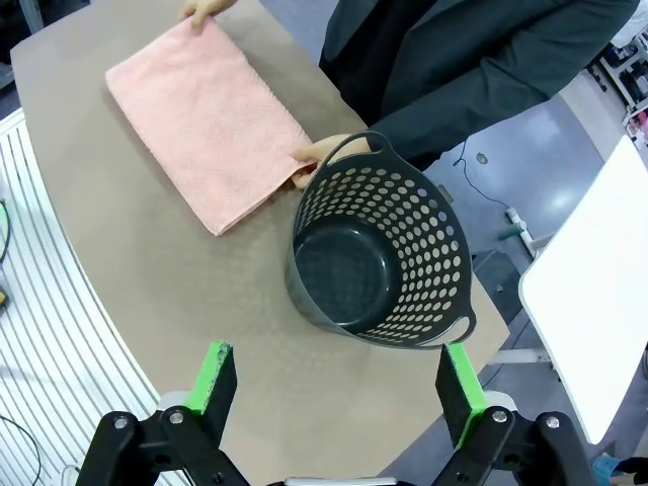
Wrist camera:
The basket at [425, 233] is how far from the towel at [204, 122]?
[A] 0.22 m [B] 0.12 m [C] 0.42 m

C

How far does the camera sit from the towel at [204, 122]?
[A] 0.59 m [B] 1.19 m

A

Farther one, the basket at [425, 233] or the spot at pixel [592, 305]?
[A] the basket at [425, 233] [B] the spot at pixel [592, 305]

B

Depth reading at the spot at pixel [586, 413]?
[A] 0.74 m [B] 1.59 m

A

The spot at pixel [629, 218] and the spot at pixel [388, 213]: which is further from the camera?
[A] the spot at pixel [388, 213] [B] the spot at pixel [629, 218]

B

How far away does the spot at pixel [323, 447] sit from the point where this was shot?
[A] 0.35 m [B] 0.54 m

B

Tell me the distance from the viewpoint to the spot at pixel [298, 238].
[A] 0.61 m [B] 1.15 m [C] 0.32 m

A

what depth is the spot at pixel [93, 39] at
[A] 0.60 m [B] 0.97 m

A

